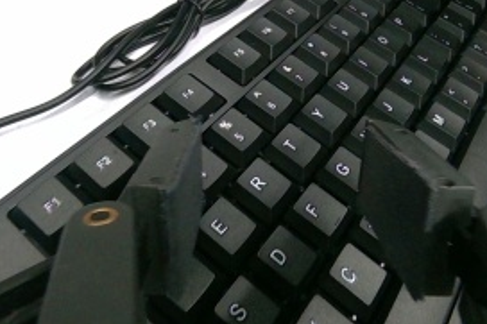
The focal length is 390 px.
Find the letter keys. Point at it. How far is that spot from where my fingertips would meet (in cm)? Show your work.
Where the fingertips would meet: at (282, 151), depth ~ 11.4 cm
Letter keys: at (262, 185), depth ~ 12.5 cm
Forward = object depth - fingertip depth = 12.5 - 11.4 = 1.1 cm
Right of the fingertips ~ -0.5 cm
Down from the fingertips ~ 1.2 cm
Straight-line distance = sqrt(forward**2 + right**2 + down**2) = sqrt(1.1**2 + (-0.5)**2 + 1.2**2) = 1.7 cm
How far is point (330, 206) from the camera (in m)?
0.12
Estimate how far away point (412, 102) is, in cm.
15.7
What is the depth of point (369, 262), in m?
0.12
